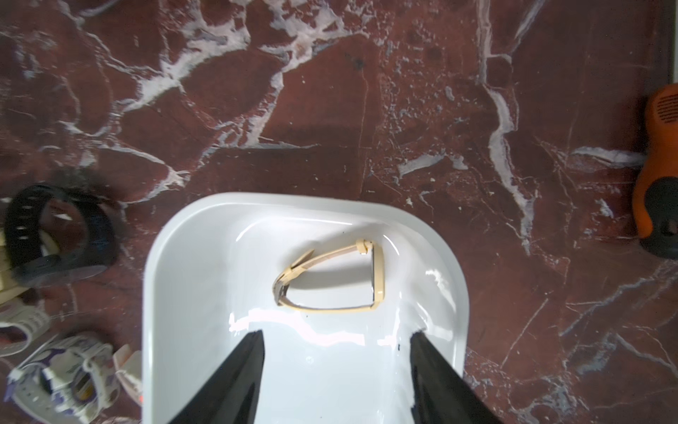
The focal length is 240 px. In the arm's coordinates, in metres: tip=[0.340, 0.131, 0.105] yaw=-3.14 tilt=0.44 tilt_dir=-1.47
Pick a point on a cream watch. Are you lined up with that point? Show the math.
Cream watch: pixel (379, 279)
Going straight down, the gripper lands at: (339, 279)
Offset right in the image ≈ 0.025 m
Offset up in the image ≈ 0.009 m
Image right, in the arm's axes = (cos(yaw), sin(yaw)) = (cos(-3.14), sin(-3.14)) = (-1.000, -0.002)
Image up, in the arm's axes = (-sin(yaw), cos(yaw)) = (0.002, -1.000)
Move = offset right * image right + offset up * image up = 0.025 * (-1.000, -0.002) + 0.009 * (0.002, -1.000) = (-0.025, -0.009) m
Target = tip + move = (0.340, 0.131) + (-0.025, -0.009) = (0.315, 0.122) m
Distance to move = sqrt((-0.025)^2 + (-0.009)^2) = 0.027 m
Lined up (within 0.02 m)? 0.027 >= 0.02, so no
